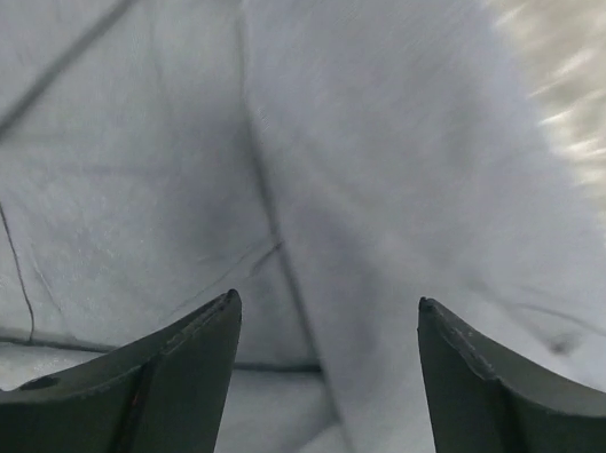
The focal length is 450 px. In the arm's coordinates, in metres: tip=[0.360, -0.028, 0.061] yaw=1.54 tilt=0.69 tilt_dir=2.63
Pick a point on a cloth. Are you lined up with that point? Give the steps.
Cloth: at (485, 192)
Where the gripper would land if lowered vertically: (292, 264)
Offset right in the picture ≈ 0.093 m
Offset up in the picture ≈ 0.028 m
Picture right, in the arm's axes = (cos(yaw), sin(yaw)) = (cos(1.54), sin(1.54)) = (0.031, 1.000)
Picture up, in the arm's axes = (-sin(yaw), cos(yaw)) = (-1.000, 0.031)
Move = offset right × picture right + offset up × picture up = 0.093 × (0.031, 1.000) + 0.028 × (-1.000, 0.031) = (-0.025, 0.094) m
Goal = tip + move = (0.360, -0.028) + (-0.025, 0.094) = (0.335, 0.066) m
Length of the move = √((-0.025)² + 0.094²) = 0.097 m
Lined up (within 0.02 m)? 0.097 ≥ 0.02, so no
